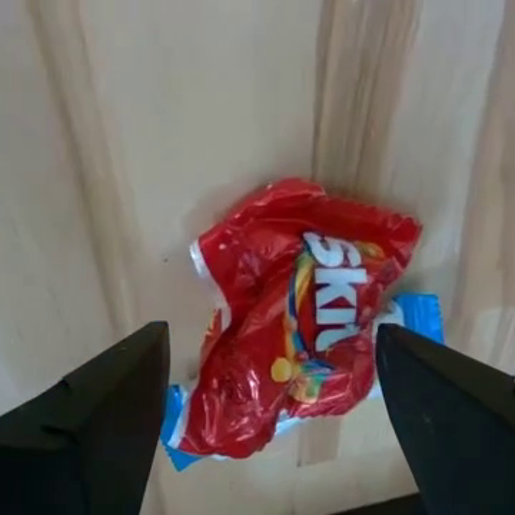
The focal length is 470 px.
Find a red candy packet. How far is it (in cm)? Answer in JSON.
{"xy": [306, 251], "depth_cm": 11.0}
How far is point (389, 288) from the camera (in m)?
0.143
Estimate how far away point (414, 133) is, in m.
0.116
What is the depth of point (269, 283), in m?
0.111
